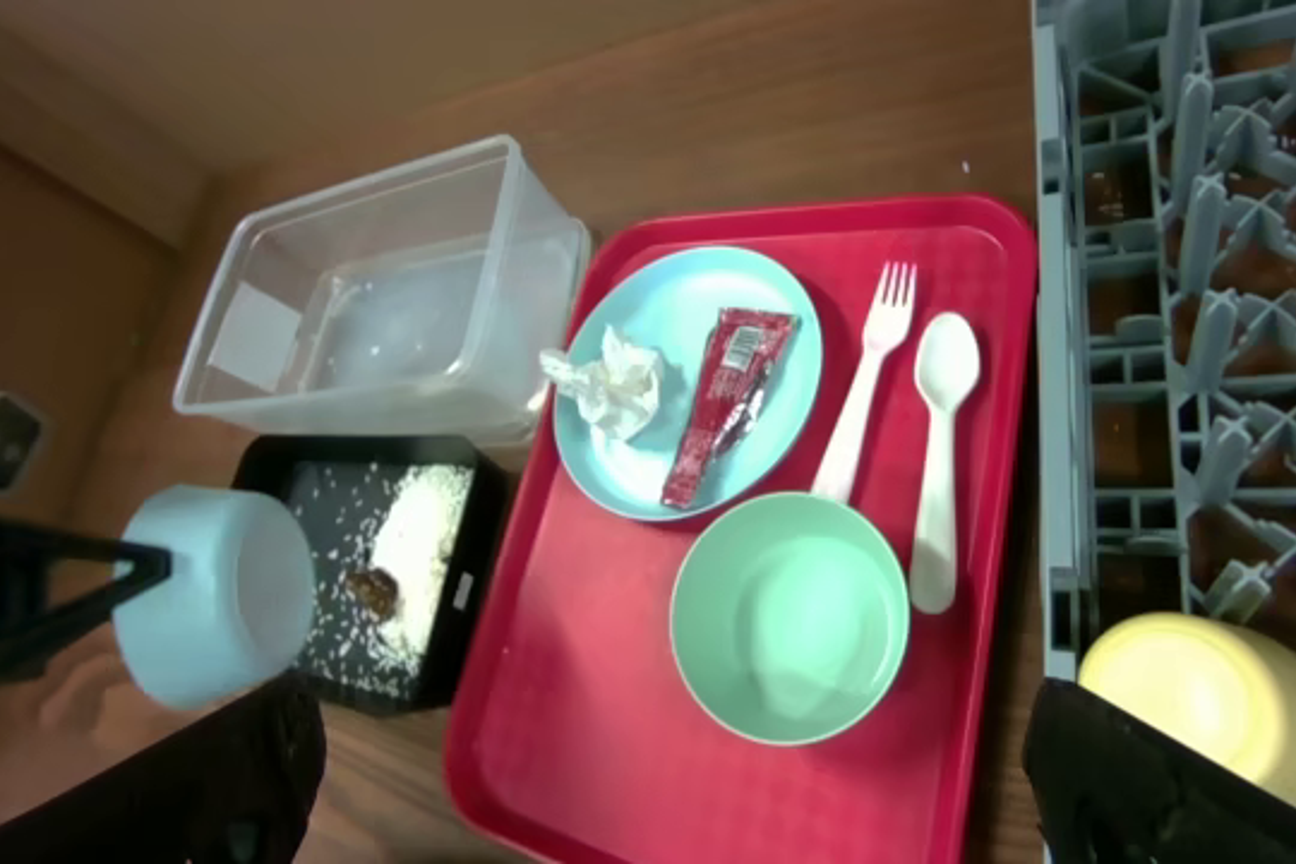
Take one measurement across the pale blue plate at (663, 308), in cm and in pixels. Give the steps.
Actual span ≈ 18.6 cm
Edges: (583, 489), (793, 279)
Apparent span = √((793 − 583)² + (489 − 279)²) = 297 px
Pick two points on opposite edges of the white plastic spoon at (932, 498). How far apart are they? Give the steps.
Actual span ≈ 15.9 cm
Edges: (920, 610), (953, 316)
Apparent span = √((953 − 920)² + (610 − 316)²) = 296 px
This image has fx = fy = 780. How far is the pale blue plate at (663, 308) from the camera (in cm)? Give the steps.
Depth = focal length × actual span / apparent span = 780 × 18.6 / 297 = 48.8 cm
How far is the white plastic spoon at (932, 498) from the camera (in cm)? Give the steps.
Depth = focal length × actual span / apparent span = 780 × 15.9 / 296 = 41.9 cm
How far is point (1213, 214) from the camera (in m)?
0.315
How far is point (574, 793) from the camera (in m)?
0.438
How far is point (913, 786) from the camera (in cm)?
36.2
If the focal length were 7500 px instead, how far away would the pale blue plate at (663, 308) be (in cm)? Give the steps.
Depth = focal length × actual span / apparent span = 7500 × 18.6 / 297 = 469.7 cm
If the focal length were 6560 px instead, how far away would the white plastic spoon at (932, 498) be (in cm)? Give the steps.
Depth = focal length × actual span / apparent span = 6560 × 15.9 / 296 = 352.4 cm
